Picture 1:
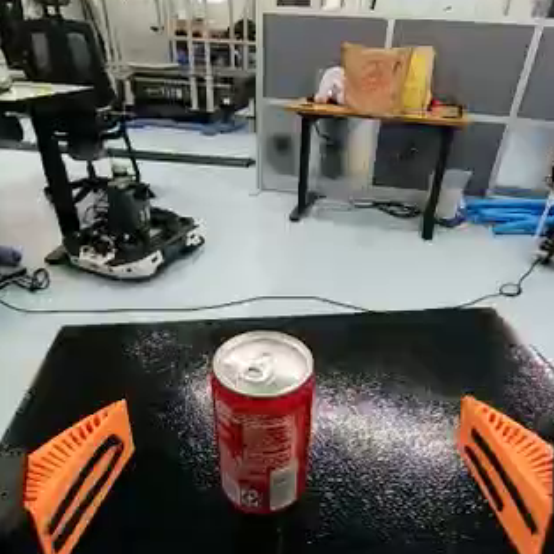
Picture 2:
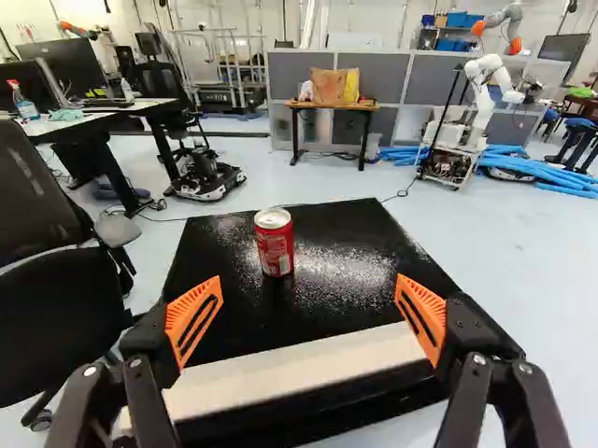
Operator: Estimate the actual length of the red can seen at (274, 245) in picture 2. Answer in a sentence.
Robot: I make the red can seen at (274, 245) in picture 2 about 115 mm.
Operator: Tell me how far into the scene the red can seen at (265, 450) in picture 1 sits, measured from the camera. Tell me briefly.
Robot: Roughly 228 mm from the viewpoint.
